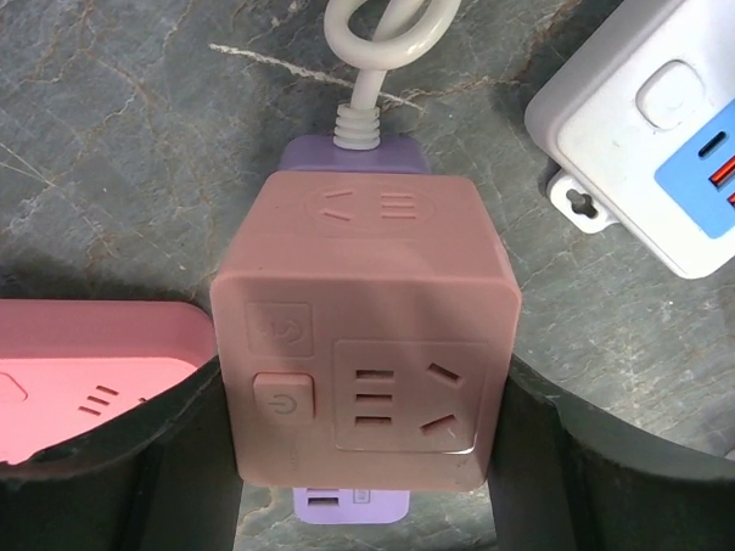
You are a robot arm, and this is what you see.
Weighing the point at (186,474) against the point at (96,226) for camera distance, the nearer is the point at (186,474).
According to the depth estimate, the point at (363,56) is 13.7 cm from the camera.
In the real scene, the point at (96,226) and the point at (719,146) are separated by 20.1 cm, point to point.
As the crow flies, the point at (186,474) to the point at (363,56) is 10.7 cm.
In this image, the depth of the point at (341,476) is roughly 11.8 cm.
